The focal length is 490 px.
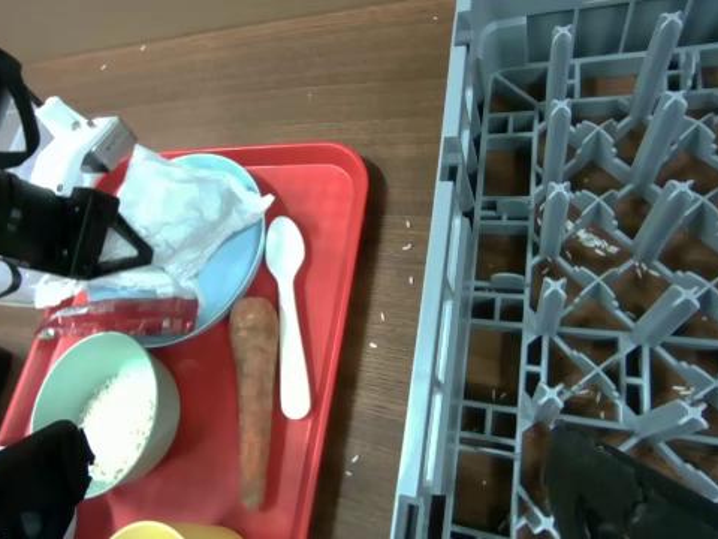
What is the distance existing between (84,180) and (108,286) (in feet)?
0.272

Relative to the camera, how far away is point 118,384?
37.7 cm

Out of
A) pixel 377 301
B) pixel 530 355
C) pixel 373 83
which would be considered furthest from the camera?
pixel 373 83

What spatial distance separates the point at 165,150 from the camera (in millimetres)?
483

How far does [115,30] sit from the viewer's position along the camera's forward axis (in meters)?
0.556

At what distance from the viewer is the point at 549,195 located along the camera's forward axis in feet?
0.856

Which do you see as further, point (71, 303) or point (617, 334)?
point (71, 303)

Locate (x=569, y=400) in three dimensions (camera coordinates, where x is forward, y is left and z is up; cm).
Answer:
(29.4, -12.1, -7.6)

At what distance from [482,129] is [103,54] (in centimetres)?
49.4

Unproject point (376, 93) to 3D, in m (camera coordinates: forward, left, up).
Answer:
(0.432, -0.014, 0.156)

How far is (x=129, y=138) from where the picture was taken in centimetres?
36.8

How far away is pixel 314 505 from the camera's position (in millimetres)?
318

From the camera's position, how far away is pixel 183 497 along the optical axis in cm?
34.4

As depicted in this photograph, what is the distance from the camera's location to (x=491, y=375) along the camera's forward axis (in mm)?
318

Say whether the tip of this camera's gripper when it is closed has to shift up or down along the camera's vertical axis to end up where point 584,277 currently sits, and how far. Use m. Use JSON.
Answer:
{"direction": "up", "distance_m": 0.030}

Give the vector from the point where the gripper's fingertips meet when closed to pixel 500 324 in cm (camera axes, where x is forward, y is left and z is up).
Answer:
(21.9, -9.7, 0.0)

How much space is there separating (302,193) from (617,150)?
232mm

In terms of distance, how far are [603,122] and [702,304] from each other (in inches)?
5.58

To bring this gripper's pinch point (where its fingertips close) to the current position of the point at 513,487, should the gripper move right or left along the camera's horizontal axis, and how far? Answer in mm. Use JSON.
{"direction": "right", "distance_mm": 96}

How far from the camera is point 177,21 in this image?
0.530 meters

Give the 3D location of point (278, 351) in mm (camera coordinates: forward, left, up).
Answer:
(357, 60, -60)

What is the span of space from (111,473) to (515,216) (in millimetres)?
349

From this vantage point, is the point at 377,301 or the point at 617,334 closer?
the point at 617,334

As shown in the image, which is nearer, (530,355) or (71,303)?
(530,355)

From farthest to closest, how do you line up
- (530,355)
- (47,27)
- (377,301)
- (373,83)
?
(47,27)
(373,83)
(377,301)
(530,355)

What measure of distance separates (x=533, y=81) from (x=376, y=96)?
128 mm

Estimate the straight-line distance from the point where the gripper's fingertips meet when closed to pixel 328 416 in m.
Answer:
0.254
